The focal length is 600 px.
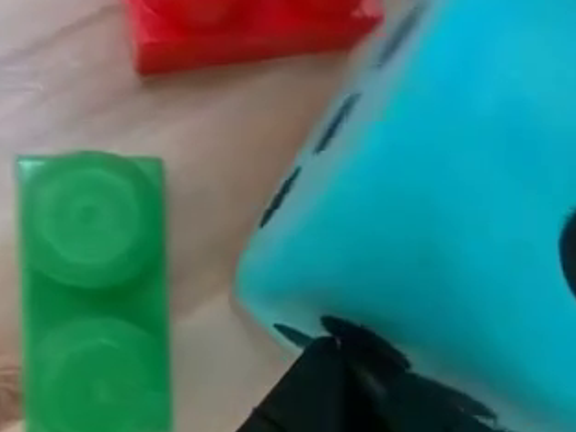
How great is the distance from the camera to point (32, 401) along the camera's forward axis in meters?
0.11

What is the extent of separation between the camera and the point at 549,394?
0.10 meters

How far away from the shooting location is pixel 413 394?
76mm

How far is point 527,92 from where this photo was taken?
3.94 inches

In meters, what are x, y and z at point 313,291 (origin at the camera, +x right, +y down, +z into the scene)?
(0.004, 0.012, 0.097)

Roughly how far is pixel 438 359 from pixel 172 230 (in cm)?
8.0

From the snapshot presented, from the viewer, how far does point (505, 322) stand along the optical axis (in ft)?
0.32

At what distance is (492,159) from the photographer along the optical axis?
0.10 m

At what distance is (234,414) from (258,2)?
0.10 metres

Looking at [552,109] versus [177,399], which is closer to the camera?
[552,109]

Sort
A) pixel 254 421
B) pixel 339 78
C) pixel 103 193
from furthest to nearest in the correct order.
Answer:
pixel 339 78 → pixel 103 193 → pixel 254 421

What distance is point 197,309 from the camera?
153mm

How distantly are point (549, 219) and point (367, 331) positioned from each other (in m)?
0.04

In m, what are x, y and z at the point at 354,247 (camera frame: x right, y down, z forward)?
(0.011, 0.005, 0.095)

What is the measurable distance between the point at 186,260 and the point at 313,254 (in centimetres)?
6.5

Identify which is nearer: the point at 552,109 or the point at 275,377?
the point at 552,109

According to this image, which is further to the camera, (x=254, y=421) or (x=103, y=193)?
(x=103, y=193)

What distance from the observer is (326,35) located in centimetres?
15.7

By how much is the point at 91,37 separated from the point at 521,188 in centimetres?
11.1

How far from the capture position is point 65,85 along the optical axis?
0.491 ft

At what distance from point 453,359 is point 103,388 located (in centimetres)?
6.3

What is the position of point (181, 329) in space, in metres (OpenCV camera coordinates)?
(-0.027, 0.029, 0.151)

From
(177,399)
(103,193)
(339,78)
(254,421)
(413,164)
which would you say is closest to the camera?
(254,421)
